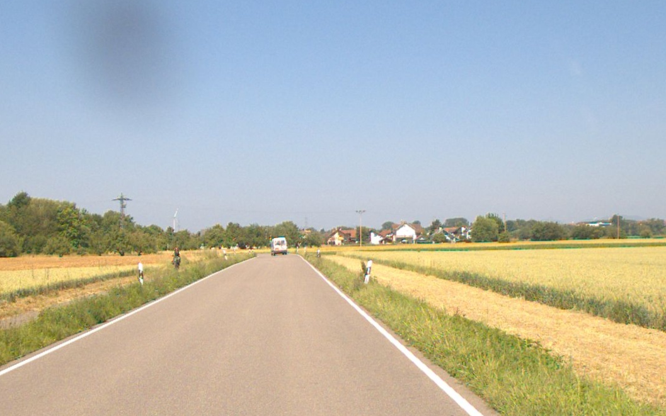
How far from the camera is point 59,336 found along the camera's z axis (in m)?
17.9

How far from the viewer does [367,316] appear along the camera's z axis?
22.0 m

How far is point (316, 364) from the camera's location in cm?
1309

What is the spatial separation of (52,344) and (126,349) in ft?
7.17

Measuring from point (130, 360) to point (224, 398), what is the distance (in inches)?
172

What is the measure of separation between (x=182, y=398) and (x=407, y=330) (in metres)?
7.78

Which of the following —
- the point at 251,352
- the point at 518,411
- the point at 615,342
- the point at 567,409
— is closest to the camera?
the point at 567,409

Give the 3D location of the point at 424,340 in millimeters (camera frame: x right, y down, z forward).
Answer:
(1366, 1902, 15251)

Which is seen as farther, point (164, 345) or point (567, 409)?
point (164, 345)

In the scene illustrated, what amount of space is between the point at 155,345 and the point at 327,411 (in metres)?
7.05

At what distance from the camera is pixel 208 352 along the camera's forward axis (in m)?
14.5

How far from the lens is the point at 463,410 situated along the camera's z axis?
964 centimetres

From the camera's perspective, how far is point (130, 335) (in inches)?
722

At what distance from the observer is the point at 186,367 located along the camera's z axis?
12772 mm

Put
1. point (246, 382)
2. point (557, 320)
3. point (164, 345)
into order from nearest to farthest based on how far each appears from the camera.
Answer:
1. point (246, 382)
2. point (164, 345)
3. point (557, 320)

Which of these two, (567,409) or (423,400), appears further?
(423,400)

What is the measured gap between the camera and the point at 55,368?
44.4 feet

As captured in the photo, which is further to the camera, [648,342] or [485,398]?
[648,342]

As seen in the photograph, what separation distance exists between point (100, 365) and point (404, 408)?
17.7ft

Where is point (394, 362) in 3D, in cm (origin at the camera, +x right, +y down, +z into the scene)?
(82, 195, 1345)

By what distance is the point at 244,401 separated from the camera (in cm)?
991

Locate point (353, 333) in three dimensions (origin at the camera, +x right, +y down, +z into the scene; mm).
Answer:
(348, 2085, 17718)

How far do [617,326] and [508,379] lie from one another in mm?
13320
